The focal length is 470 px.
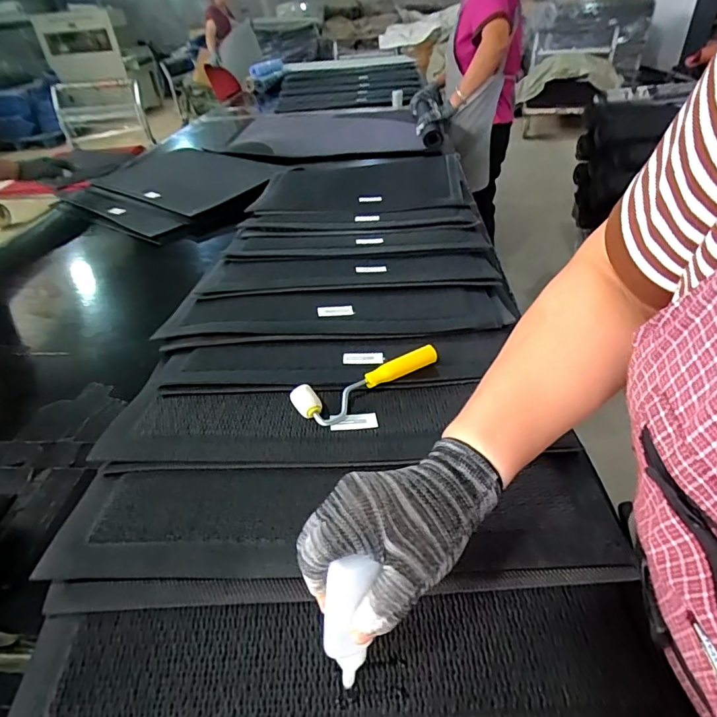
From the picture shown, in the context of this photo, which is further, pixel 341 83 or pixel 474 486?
pixel 341 83

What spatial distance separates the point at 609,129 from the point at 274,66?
1398 mm

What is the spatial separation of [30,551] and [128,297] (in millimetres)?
554

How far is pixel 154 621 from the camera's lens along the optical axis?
0.362m

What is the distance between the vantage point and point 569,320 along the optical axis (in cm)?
34.6

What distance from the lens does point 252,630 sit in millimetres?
360

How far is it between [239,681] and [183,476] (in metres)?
0.186

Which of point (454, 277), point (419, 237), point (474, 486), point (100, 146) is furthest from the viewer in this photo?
point (100, 146)

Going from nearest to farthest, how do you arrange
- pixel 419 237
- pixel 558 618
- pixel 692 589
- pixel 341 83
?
1. pixel 692 589
2. pixel 558 618
3. pixel 419 237
4. pixel 341 83

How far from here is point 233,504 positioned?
0.425 metres

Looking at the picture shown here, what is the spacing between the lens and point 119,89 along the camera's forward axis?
192.6cm

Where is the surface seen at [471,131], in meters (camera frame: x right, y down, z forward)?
(0.412, -0.832, 1.703)

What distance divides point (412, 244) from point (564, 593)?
24.24 inches

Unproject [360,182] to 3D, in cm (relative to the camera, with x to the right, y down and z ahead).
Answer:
(0.5, -40.2, 106.4)

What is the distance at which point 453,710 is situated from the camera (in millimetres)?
320

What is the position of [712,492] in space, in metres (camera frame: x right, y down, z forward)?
(0.171, 0.065, 0.225)

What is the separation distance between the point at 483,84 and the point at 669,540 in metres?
1.545

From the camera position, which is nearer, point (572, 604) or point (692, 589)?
point (692, 589)

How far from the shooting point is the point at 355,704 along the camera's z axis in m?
0.327

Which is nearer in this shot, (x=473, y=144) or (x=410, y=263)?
(x=410, y=263)

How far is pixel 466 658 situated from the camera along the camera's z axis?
1.121 feet

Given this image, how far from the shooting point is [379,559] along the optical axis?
0.285 meters

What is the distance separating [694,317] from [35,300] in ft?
3.163
